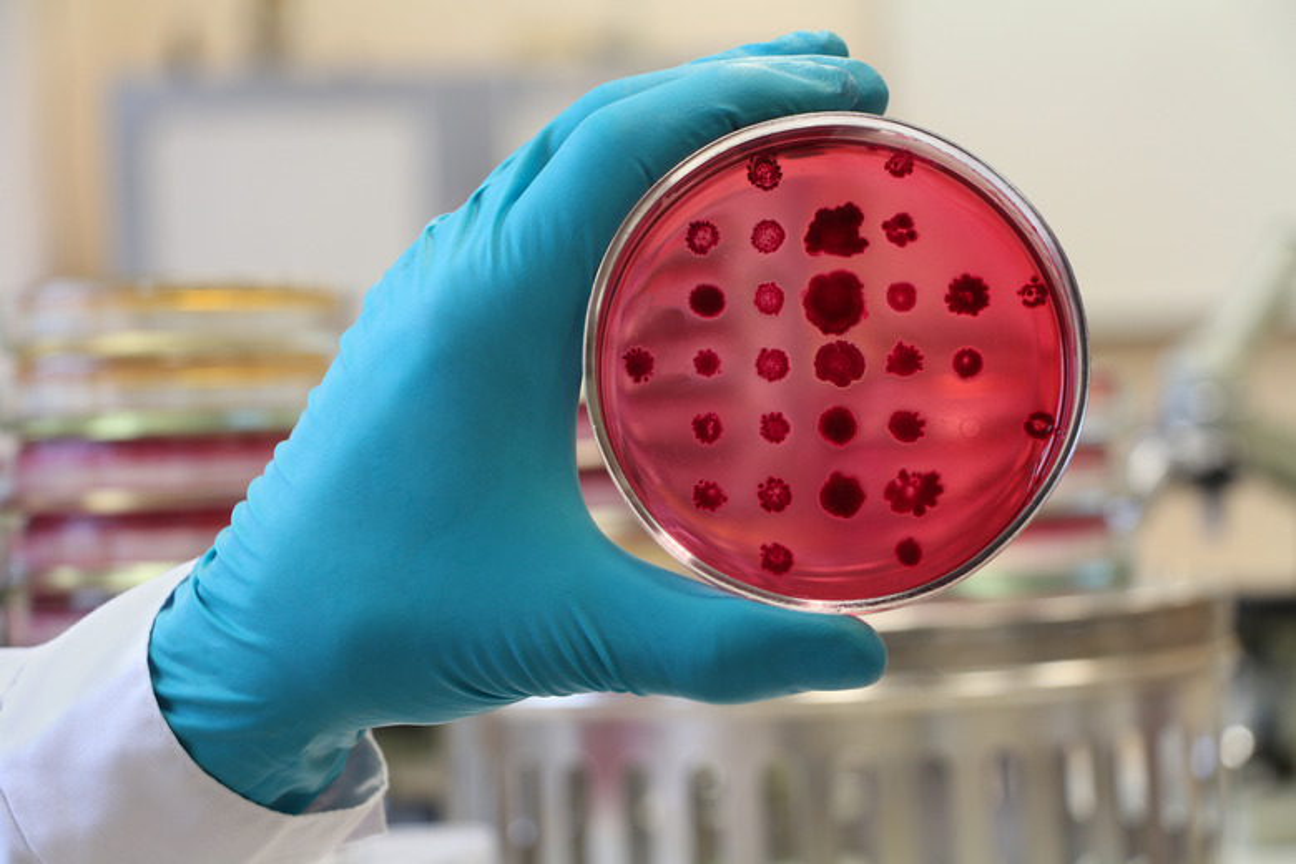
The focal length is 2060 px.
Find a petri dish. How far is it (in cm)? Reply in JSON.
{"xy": [834, 363], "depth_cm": 37.6}
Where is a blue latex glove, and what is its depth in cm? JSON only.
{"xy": [482, 479], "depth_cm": 39.4}
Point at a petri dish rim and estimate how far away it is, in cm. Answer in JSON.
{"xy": [942, 162], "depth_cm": 37.5}
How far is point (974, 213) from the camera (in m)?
0.38
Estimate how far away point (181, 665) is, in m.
0.41
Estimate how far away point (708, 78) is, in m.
0.38
